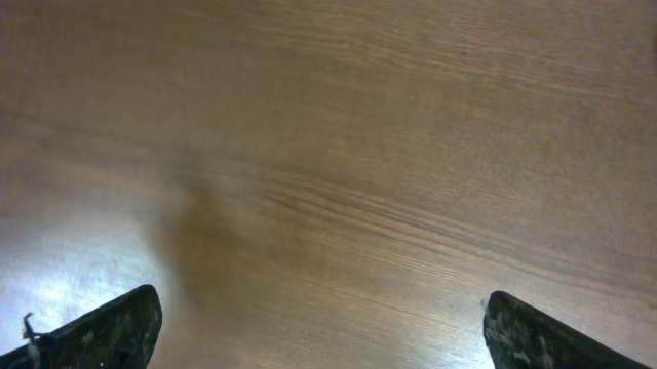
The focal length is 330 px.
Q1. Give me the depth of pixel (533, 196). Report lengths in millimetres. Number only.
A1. 317

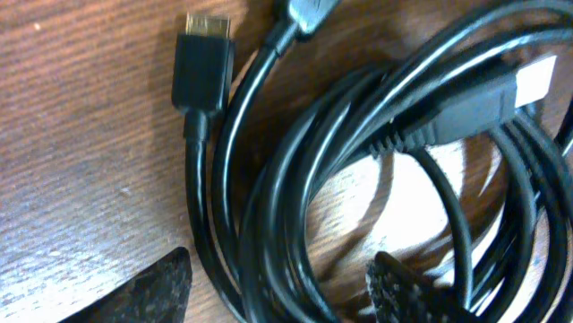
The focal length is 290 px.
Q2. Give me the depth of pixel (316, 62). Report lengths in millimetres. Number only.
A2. 95

